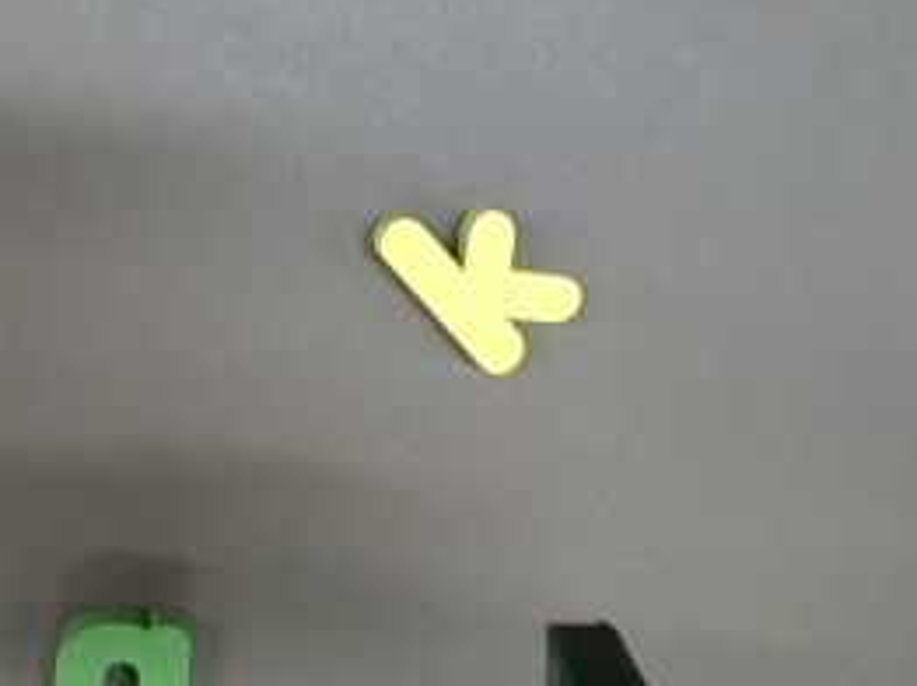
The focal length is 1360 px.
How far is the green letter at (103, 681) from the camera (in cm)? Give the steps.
Real span ≈ 2.3 cm
Edges: (54, 680), (187, 685)
Span in pixels = √((187 − 54)² + (685 − 680)²) = 133 px
Depth = focal length × real span / span in pixels = 1360 × 2.3 / 133 = 23.5 cm
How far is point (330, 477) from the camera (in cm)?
24.0
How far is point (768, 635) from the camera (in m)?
0.251
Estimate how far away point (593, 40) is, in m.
0.239
